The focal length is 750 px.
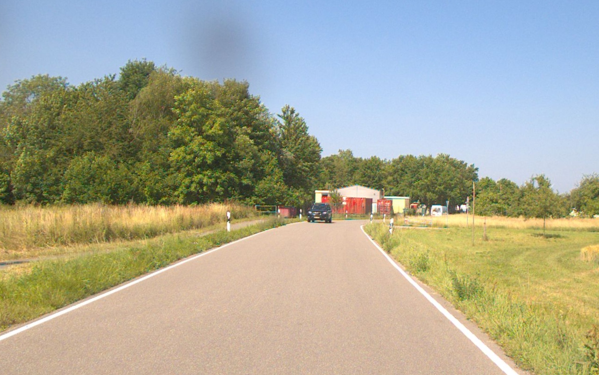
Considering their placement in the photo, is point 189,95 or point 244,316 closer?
point 244,316

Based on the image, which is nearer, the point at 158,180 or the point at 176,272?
the point at 176,272

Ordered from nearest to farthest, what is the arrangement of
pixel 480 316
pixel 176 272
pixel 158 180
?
pixel 480 316
pixel 176 272
pixel 158 180

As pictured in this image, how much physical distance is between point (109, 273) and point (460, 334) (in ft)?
26.0

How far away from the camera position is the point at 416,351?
791cm

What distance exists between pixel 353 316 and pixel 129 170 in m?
67.6

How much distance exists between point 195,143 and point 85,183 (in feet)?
36.3

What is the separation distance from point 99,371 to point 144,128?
74.0 meters

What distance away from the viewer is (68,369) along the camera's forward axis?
7.10m

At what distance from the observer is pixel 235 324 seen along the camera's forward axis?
958 centimetres

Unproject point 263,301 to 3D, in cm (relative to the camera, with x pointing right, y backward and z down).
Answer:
(-56, -1189, 171)

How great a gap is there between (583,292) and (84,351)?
16.2 m

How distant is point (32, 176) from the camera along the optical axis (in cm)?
6974

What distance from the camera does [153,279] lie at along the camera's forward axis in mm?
15515

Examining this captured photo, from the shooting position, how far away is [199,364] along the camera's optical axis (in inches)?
285

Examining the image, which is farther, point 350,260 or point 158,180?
point 158,180

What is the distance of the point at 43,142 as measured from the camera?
7637 cm

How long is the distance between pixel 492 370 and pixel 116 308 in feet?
20.1

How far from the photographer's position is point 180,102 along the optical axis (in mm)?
77471

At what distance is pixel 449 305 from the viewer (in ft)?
39.1

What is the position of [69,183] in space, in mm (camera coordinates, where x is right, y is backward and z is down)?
(-21255, -71720, -359)

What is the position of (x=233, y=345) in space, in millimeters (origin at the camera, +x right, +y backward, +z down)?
(-712, -8195, 1630)

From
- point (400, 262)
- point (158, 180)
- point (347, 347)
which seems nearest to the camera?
point (347, 347)
